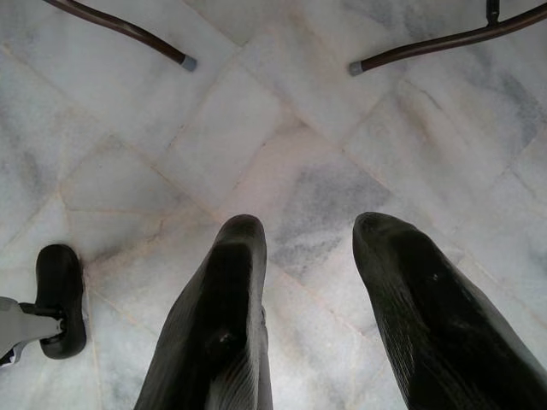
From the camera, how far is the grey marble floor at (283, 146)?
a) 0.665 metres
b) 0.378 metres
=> a
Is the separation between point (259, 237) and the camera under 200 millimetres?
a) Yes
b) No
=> a
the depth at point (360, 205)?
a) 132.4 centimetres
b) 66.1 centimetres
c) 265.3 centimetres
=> b
